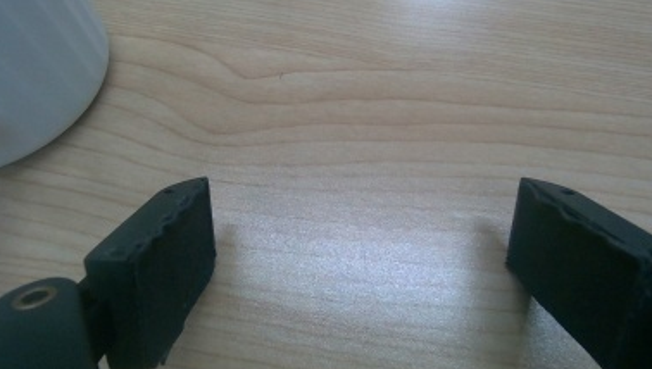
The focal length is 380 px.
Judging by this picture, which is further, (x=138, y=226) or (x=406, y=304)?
(x=406, y=304)

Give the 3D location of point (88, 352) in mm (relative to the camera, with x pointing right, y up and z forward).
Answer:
(-32, -22, 50)

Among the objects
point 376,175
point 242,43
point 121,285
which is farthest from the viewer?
point 242,43

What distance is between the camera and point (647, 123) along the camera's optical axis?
124mm

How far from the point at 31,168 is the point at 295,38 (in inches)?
3.90

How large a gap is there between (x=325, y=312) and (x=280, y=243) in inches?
0.89

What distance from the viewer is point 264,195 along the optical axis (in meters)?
0.114

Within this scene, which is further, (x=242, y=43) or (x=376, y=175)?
(x=242, y=43)

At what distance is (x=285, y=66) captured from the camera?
0.137m

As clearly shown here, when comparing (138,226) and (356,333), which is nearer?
(138,226)

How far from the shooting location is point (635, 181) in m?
0.114

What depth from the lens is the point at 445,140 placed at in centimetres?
12.2

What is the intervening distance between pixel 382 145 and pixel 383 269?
0.040 m

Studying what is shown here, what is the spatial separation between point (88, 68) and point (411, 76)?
0.354ft

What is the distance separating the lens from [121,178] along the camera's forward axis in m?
0.117

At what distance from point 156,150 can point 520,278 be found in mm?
114

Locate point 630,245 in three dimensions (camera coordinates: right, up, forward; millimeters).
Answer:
(49, -10, 60)

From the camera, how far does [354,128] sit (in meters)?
0.124

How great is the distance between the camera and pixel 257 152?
120 millimetres

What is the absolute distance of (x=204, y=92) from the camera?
131mm

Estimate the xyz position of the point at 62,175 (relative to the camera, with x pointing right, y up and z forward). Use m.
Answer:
(-0.082, 0.003, 0.117)

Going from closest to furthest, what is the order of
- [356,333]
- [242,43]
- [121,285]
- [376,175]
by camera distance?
[121,285] → [356,333] → [376,175] → [242,43]

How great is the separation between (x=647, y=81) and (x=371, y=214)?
113mm
